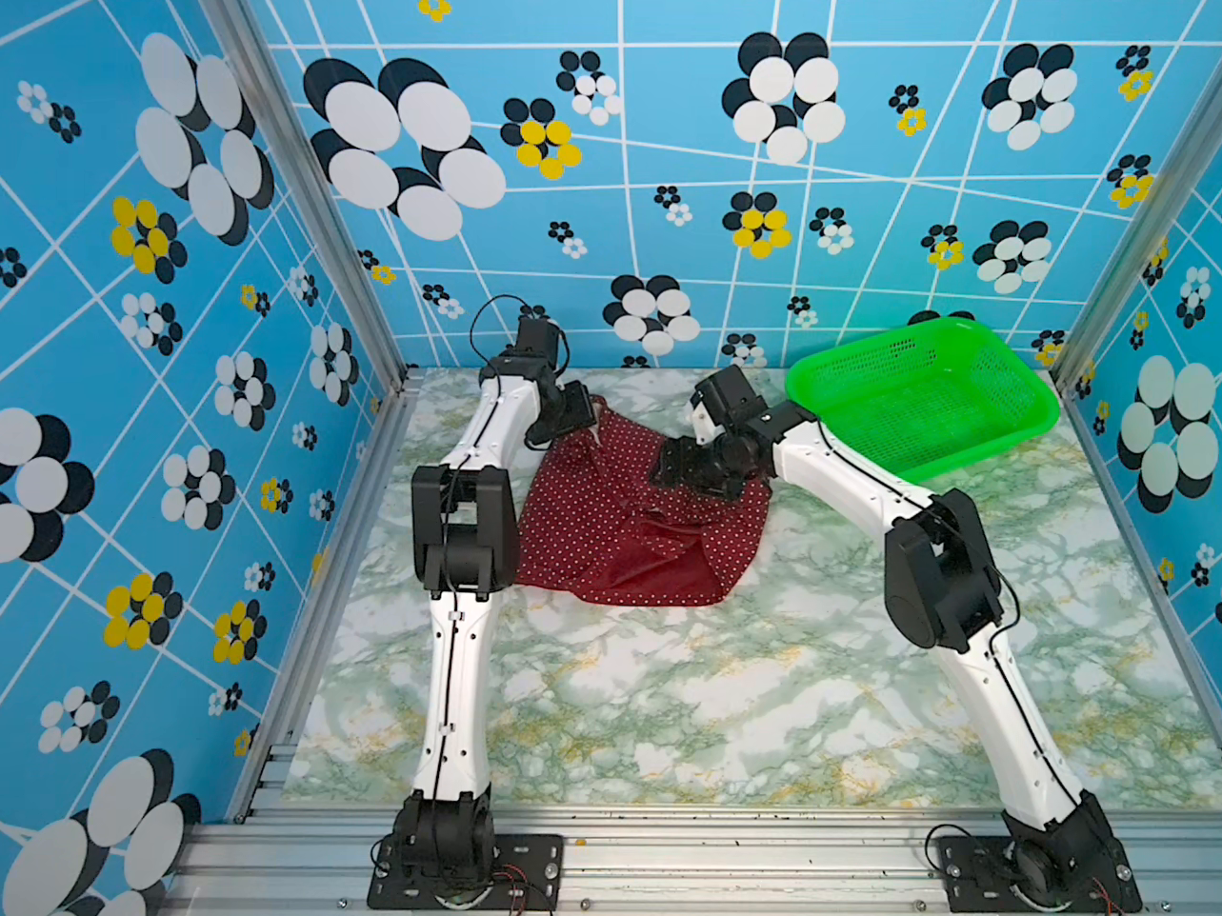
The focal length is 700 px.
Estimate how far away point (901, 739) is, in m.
0.845
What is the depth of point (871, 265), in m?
1.114
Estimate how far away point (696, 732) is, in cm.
84.9
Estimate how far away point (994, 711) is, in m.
0.643
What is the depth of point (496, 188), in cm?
100.7
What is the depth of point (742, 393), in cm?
84.5
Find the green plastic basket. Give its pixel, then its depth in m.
(923, 398), 1.186 m
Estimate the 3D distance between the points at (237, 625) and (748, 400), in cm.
67.8
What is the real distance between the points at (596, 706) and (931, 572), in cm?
46.4
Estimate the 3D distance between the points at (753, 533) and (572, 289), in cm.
49.1
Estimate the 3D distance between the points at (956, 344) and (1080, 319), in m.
0.209
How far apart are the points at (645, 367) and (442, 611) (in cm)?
67.3
